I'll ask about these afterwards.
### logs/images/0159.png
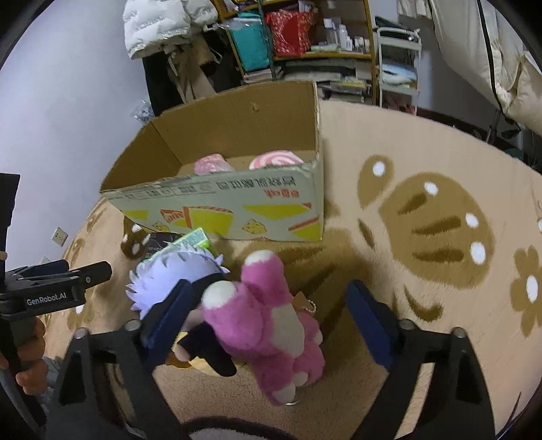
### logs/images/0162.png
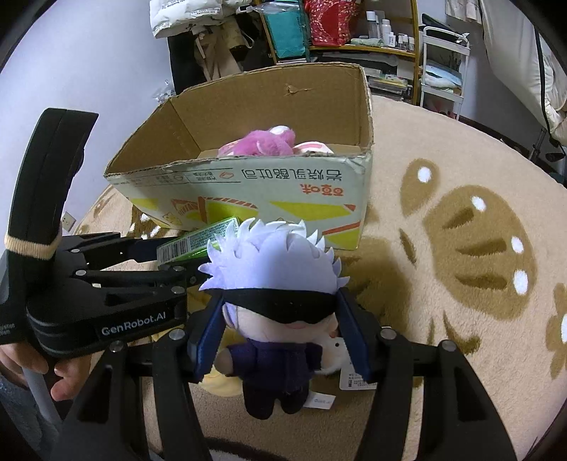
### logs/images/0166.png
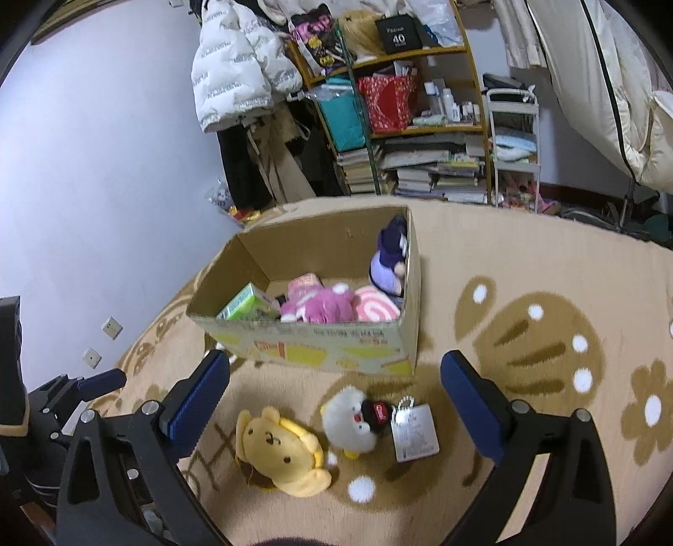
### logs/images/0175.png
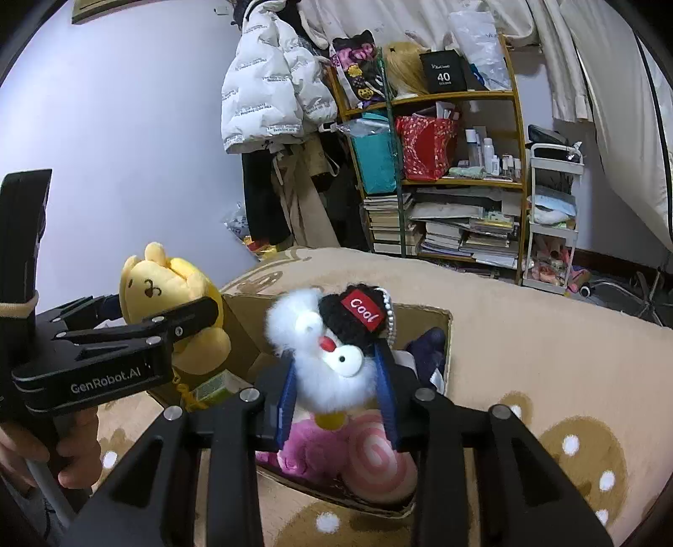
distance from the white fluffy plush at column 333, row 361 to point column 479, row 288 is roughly 32.7 centimeters
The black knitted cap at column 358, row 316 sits 10.8 centimeters from the camera.
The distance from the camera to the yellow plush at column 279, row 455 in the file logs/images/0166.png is 19.1 centimeters.
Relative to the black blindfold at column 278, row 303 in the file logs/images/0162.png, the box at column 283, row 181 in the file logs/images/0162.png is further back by 2.7 centimeters.
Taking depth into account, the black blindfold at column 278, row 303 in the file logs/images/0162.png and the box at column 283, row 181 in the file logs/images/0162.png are 6.7 centimeters apart.
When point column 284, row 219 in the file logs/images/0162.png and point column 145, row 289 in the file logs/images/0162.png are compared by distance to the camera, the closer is point column 145, row 289 in the file logs/images/0162.png.
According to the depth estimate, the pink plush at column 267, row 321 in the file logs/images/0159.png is 10.9 centimeters from the camera.
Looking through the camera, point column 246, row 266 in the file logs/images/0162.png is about 10.3 centimeters away.
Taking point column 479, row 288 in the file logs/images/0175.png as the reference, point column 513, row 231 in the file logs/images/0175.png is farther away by 45.9 centimeters.
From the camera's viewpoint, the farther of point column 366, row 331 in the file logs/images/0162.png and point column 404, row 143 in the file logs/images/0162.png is point column 404, row 143 in the file logs/images/0162.png.
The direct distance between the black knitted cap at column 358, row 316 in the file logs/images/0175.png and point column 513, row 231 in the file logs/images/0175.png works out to 98.2 centimeters.
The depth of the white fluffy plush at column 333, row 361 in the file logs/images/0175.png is 10.2 centimeters.
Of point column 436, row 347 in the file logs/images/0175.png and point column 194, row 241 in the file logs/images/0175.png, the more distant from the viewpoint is point column 194, row 241 in the file logs/images/0175.png.
